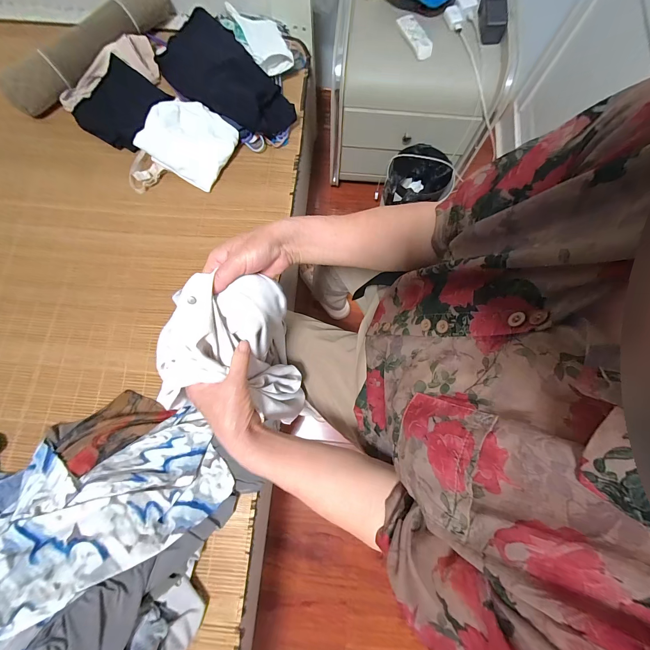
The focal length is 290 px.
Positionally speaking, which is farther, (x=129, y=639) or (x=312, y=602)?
(x=312, y=602)

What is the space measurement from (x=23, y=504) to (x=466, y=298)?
753 millimetres

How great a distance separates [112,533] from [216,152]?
818 millimetres

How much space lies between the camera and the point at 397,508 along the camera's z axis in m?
0.298

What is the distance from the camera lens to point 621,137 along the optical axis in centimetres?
18.0

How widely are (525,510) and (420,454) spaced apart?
0.245 ft

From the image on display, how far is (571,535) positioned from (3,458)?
921 millimetres

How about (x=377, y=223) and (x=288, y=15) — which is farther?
(x=288, y=15)

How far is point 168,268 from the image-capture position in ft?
2.281

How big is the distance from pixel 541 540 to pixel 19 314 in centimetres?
99.4

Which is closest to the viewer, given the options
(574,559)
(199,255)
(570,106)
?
(574,559)

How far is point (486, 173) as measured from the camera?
30.5cm

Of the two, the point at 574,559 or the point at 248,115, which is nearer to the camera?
the point at 574,559

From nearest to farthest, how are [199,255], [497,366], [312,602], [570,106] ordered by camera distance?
[497,366]
[199,255]
[312,602]
[570,106]

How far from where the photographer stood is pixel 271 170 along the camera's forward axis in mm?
753

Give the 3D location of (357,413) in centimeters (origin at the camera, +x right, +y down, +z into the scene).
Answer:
(4.9, 13.5, 44.2)

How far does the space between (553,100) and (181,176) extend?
4.573 feet

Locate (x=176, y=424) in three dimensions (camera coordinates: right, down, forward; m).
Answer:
(-0.297, 0.200, 0.580)

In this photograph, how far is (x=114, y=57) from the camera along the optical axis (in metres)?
0.786

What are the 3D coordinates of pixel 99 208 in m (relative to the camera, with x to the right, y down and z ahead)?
(-0.571, -0.296, 0.737)

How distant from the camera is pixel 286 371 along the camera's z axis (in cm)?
45.8

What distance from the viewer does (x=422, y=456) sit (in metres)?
0.229

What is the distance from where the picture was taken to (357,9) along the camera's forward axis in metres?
0.831
